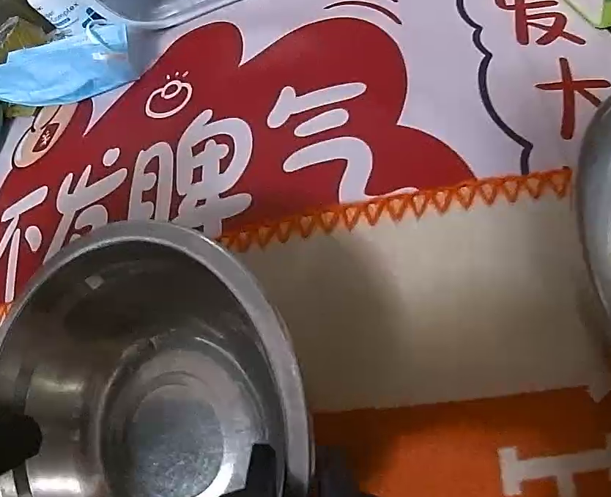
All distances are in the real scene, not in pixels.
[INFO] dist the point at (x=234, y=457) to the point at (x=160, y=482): 1.5 inches
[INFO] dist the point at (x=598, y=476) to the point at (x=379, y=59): 7.8 inches
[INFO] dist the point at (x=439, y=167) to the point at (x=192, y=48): 7.0 inches
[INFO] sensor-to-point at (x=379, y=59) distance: 8.0 inches
